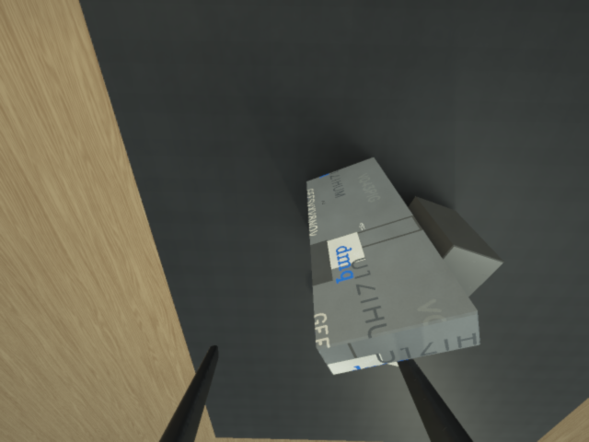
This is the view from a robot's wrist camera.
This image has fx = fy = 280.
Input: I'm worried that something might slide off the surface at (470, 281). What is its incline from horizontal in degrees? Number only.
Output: 0
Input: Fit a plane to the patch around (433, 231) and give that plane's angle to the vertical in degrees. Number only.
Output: 0
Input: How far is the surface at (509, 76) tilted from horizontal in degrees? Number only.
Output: 0
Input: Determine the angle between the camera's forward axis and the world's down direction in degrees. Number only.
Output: 32
